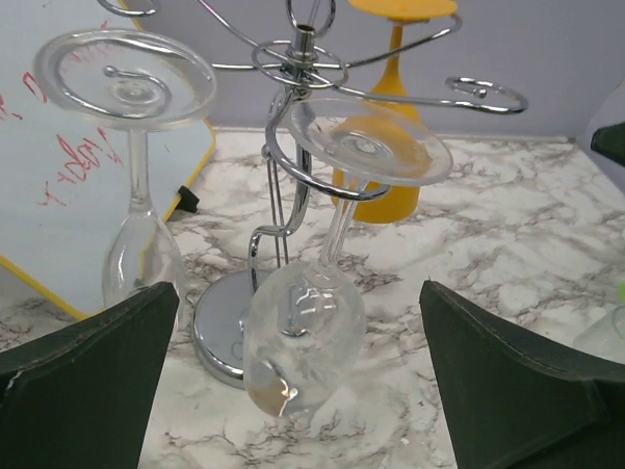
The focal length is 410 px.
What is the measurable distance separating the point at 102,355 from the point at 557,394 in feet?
0.318

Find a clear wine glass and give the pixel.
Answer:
[302, 339]

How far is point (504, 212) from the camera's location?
2.290 ft

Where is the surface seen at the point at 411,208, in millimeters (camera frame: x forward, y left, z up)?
(372, -90, 24)

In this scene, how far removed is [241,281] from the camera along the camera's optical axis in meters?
0.509

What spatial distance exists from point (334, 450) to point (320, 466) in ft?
0.066

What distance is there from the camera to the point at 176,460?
1.225 feet

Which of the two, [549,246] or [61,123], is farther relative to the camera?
[549,246]

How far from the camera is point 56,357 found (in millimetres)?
82

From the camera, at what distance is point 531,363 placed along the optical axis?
75 mm

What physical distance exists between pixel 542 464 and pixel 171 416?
397mm

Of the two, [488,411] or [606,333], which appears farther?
[606,333]

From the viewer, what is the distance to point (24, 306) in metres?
0.444

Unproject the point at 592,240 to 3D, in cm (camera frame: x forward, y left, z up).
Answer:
(69.0, -48.3, -1.1)

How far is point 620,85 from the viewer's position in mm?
841

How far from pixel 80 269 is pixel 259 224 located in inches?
9.34

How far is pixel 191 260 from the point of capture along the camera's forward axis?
522 mm

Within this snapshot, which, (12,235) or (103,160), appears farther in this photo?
(103,160)
